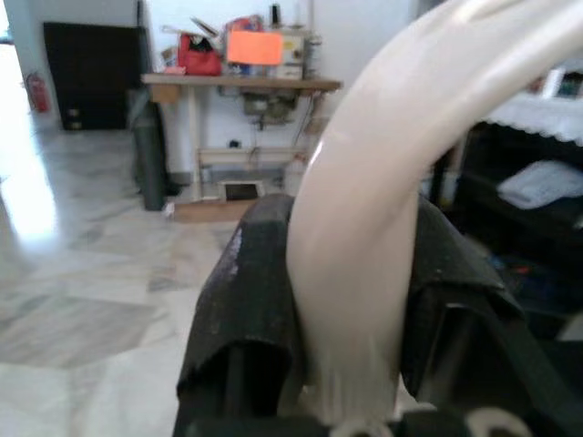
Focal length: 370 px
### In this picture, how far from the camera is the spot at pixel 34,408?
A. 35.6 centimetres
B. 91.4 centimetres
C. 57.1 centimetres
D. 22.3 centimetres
B

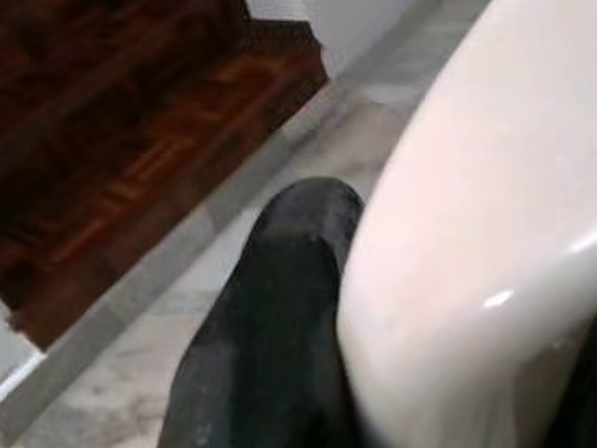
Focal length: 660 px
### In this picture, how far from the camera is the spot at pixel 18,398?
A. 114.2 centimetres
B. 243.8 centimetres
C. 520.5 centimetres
A

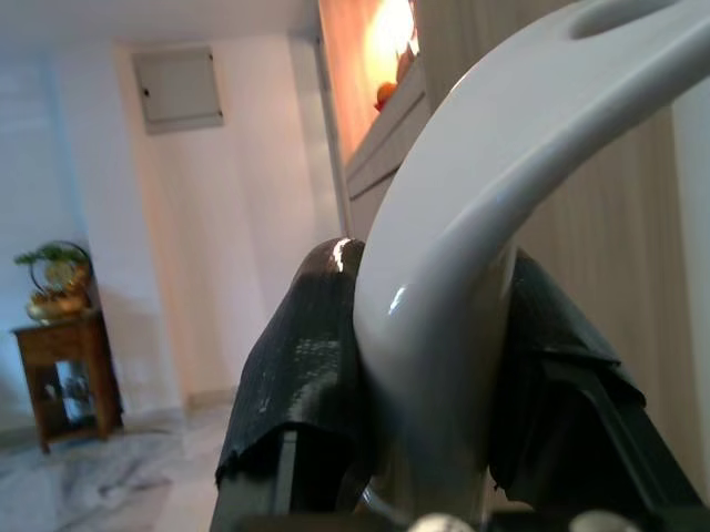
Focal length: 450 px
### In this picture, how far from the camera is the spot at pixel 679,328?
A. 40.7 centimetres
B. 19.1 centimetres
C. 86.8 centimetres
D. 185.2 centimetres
C

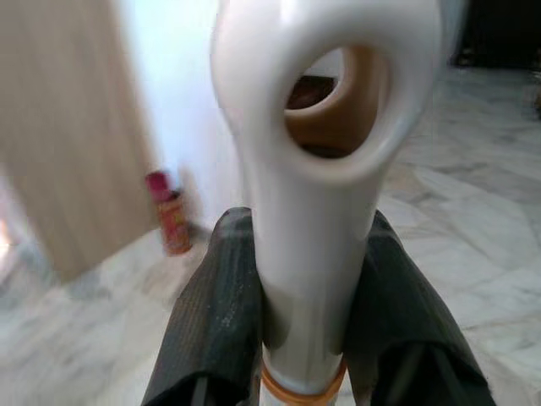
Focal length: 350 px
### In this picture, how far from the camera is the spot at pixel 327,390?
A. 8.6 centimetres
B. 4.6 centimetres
A

